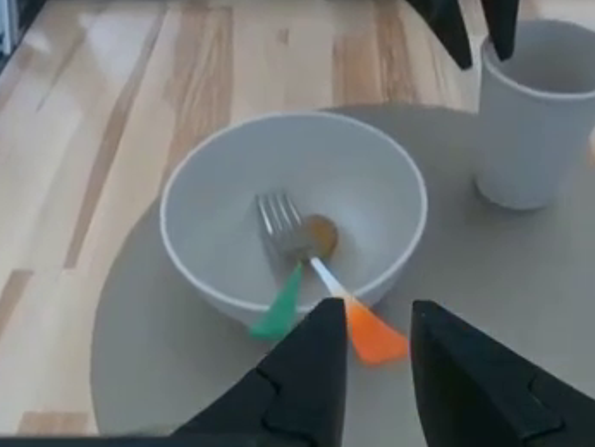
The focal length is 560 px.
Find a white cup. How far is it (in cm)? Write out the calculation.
Location: (583, 71)
Endpoints: (545, 203), (554, 21)
Size in pixels = √((554 - 545)² + (203 - 21)²) = 182 px
Physical size ≈ 11.7 cm
Distance from the camera = focal length × physical size / size in pixels = 560 × 11.7 / 182 = 36.0 cm
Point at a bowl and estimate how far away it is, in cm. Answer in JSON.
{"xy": [312, 153], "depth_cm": 36.5}
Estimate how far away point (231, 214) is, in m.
0.367
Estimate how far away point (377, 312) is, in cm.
34.1
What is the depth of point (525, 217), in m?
0.384
